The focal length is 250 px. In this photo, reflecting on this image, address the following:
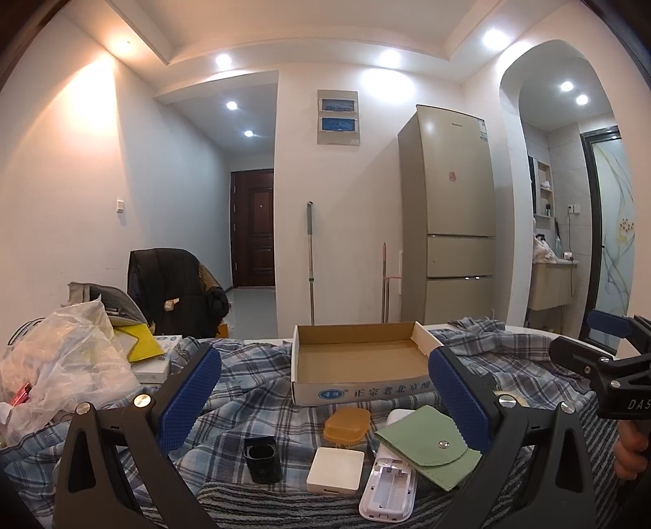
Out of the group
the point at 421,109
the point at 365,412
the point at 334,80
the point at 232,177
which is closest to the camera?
the point at 365,412

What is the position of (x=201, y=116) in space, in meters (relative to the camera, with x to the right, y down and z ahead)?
(-1.508, -1.917, 2.319)

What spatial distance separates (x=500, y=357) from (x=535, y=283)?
1.73 m

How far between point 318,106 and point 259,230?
9.534 ft

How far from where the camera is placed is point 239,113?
2401 millimetres

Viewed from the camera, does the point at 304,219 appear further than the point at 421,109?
Yes

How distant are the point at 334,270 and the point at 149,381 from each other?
155.2cm

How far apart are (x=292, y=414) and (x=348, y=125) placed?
190.9 centimetres

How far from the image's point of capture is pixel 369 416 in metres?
0.25

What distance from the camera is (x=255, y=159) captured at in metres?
4.07

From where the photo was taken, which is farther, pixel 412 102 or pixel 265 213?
pixel 265 213

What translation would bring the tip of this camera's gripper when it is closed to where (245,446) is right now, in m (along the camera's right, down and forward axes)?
(-0.070, 0.116, 0.044)

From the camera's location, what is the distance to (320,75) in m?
1.57

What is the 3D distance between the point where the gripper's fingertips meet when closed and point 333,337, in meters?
0.34

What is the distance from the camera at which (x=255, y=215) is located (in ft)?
13.86

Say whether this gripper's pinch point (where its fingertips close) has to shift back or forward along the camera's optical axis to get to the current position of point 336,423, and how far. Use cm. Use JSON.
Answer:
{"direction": "forward", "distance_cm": 9.7}

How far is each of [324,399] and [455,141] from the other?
1.56 m

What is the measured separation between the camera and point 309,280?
179.9 centimetres

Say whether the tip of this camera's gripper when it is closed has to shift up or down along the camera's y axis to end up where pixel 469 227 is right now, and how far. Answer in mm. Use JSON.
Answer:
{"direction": "up", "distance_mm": 317}

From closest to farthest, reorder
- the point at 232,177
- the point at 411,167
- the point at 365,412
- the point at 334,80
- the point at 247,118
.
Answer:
1. the point at 365,412
2. the point at 411,167
3. the point at 334,80
4. the point at 247,118
5. the point at 232,177

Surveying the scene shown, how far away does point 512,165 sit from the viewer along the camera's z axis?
130.7 centimetres

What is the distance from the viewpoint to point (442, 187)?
126.7 cm

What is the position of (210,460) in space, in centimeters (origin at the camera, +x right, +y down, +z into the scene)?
(-11.0, 17.8, 17.2)

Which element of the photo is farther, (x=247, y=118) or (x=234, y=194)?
(x=234, y=194)

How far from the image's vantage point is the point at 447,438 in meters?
0.17

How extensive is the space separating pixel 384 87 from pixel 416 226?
4.141 ft

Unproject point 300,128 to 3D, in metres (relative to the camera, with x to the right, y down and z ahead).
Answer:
(-0.190, -1.098, 1.649)
